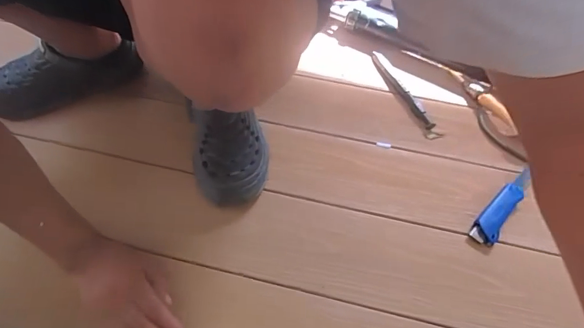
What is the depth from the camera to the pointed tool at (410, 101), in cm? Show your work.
Edge pixels: (370, 53), (437, 138)
Real span parallel to the image plane ≈ 21.7 cm
Span in the image = √((437 − 370)² + (138 − 53)²) = 108 px
Focal length ≈ 350 px
Depth = focal length × real span ÷ span in the image = 350 × 21.7 ÷ 108 = 70.3 cm
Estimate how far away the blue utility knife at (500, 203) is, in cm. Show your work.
Edge pixels: (526, 168), (479, 244)
Real span parallel to the image plane ≈ 14.5 cm
Span in the image = √((526 − 479)² + (244 − 168)²) = 89 px
Depth = focal length × real span ÷ span in the image = 350 × 14.5 ÷ 89 = 57.0 cm
